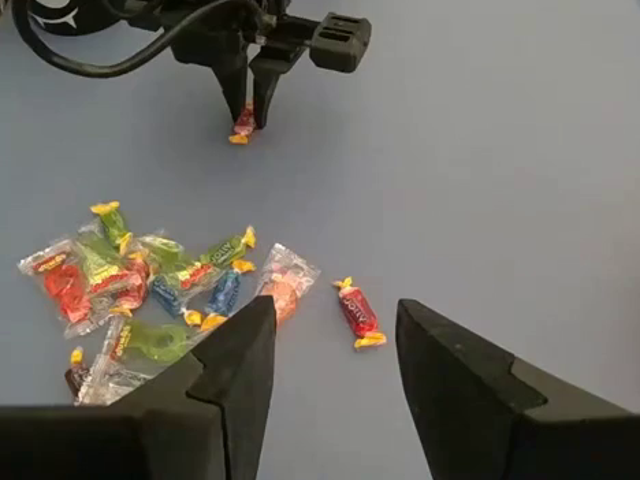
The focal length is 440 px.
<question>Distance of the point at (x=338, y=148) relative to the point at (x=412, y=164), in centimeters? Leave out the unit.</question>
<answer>6.4</answer>
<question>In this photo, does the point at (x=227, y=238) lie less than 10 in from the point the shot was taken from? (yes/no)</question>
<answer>no</answer>
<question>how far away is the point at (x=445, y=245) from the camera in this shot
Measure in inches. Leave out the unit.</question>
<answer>13.2</answer>
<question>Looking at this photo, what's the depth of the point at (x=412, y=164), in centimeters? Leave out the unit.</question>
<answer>37.4</answer>
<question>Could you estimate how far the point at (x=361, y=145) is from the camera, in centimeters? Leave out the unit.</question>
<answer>38.3</answer>
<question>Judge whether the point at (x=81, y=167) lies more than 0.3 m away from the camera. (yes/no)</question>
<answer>yes</answer>
